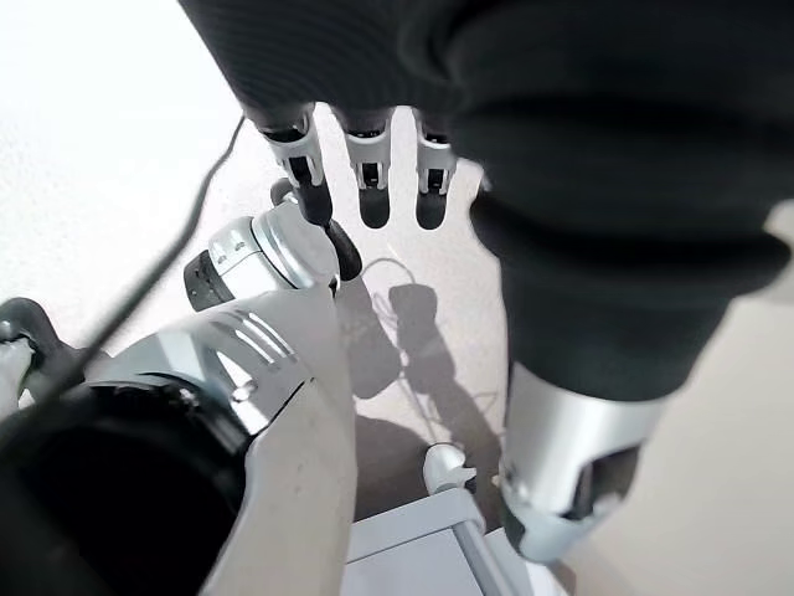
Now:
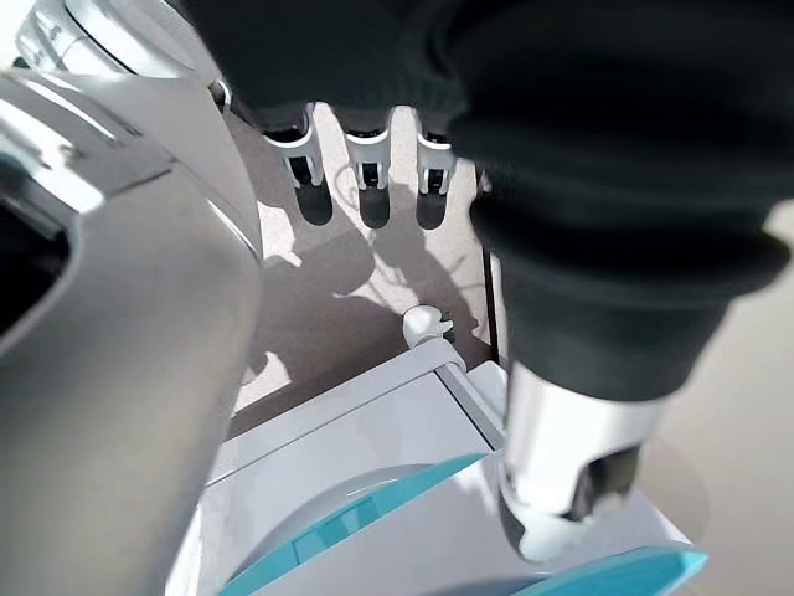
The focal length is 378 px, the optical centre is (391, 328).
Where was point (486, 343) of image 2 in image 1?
hidden
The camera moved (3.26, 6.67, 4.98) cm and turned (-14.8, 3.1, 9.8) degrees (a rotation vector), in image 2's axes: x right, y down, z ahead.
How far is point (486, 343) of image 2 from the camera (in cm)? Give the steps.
In image 1: hidden, so can't triangulate
Depth by eye ≈ 92.9 cm
